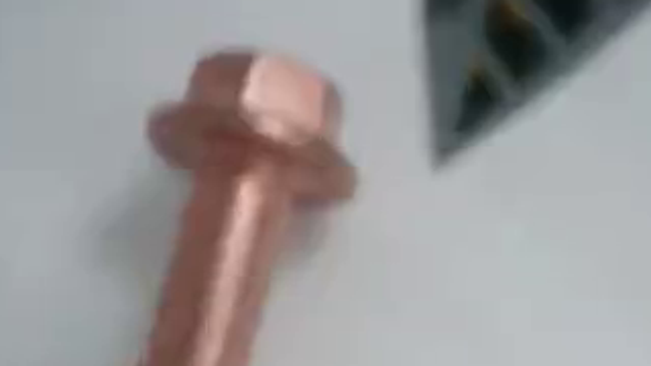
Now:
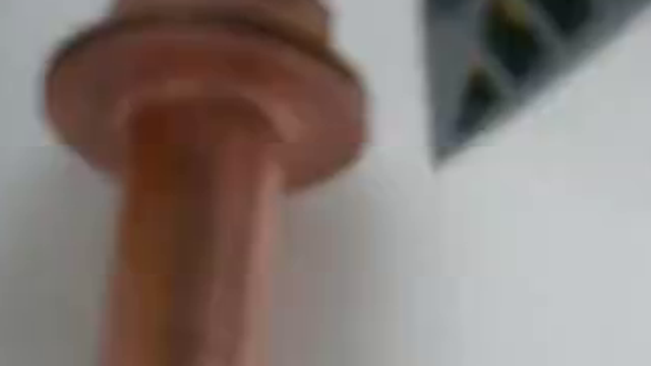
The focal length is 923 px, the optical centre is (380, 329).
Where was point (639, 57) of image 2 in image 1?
[640, 266]
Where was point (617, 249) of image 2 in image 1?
out of view
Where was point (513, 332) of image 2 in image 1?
out of view
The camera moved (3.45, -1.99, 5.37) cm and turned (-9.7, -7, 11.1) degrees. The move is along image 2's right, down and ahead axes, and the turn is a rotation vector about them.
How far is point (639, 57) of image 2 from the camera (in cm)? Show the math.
Match in image 1: (640, 266)
Lens distortion: small
Without the rotation = (640, 266) rotated by (9.7, 7, -11.1) degrees = (742, 35)
Disparity in x = 742 - 639 = 103 px
Pixels from centre = 742 - 380 = 362 px
Depth = (focal length · move right - pixels from centre · move ahead) / disparity = (923 · 3.45 - 362 · 5.37) / 103 = (3184.35 - 1943.94) / 103 = 1240.41 / 103 = 12.0 cm
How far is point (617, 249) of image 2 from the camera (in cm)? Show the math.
Match in image 1: out of view, so can't triangulate
Depth by eye ≈ 13.0 cm
